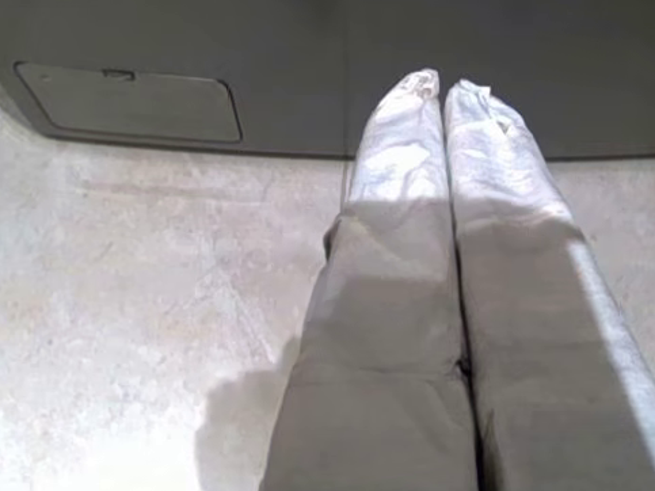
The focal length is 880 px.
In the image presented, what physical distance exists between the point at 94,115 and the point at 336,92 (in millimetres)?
208

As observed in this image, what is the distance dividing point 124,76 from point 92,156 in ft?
0.53

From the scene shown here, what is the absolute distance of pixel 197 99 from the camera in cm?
69.9

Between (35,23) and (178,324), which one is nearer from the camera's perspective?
(35,23)

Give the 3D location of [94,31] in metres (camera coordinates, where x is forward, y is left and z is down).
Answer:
(0.612, 0.157, -0.145)

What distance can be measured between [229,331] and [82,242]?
0.500ft

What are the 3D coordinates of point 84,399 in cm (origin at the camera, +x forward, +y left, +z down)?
(75.0, 19.4, 12.2)

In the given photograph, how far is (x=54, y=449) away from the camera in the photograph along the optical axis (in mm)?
739

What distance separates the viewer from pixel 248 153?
2.628 ft

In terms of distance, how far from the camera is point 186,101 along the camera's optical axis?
0.71 metres

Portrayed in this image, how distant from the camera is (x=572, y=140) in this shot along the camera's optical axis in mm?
747

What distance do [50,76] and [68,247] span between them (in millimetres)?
167

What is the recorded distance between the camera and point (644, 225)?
2.567ft

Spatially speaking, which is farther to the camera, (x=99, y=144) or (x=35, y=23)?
(x=99, y=144)

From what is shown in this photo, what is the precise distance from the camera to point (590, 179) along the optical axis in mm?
795

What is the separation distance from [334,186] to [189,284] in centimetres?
15.0

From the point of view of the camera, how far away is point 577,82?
0.65 m

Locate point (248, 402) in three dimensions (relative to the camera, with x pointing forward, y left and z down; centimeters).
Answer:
(74.5, 6.2, 12.3)

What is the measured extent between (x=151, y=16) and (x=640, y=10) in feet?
1.03

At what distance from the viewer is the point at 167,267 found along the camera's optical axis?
0.78 metres
